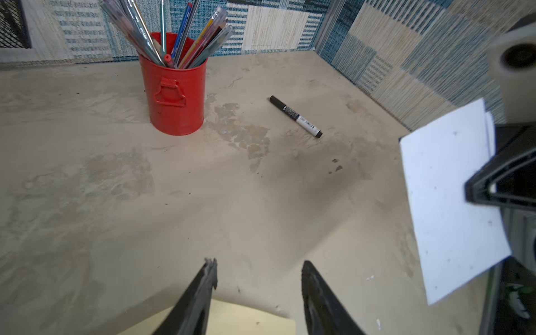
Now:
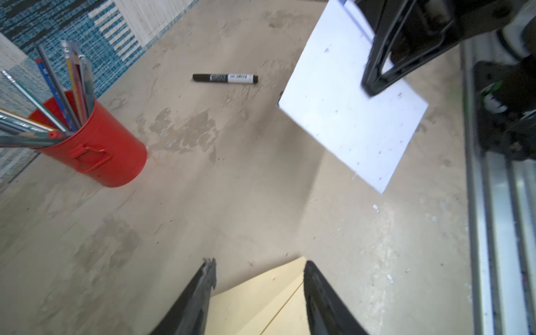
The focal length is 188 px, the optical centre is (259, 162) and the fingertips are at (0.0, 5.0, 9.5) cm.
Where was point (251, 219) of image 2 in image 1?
[259, 246]
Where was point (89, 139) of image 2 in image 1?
[181, 81]
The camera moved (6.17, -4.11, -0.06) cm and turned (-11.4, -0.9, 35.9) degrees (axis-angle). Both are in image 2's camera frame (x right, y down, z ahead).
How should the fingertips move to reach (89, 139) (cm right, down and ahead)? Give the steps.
Same point in image 1: (181, 81)
Lens distortion: small, but non-square pixels can throw off triangulation
Estimated depth ~ 23.5 cm
Right of the camera ~ -21.2 cm
Down from the camera ~ -2.7 cm
From the fingertips = (right, down, depth) - fingertips = (-21.2, -2.7, 23.5) - (0.0, 5.0, 9.5) = (-21.2, -7.7, 14.0) cm
If I closed now, would that point be between the fingertips? no
